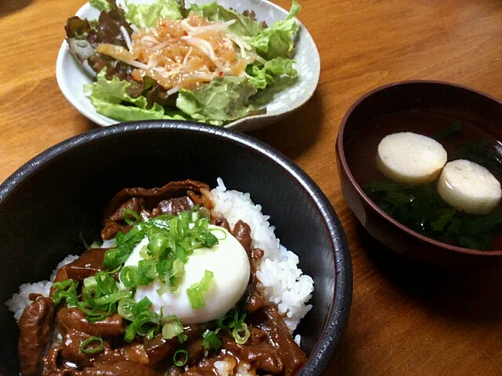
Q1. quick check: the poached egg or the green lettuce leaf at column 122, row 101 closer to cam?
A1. The poached egg

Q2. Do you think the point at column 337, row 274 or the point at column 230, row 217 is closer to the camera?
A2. The point at column 337, row 274

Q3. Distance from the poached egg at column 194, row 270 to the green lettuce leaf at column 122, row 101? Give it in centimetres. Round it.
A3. 18 cm

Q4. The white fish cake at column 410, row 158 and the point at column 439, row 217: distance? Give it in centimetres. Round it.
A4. 4 cm

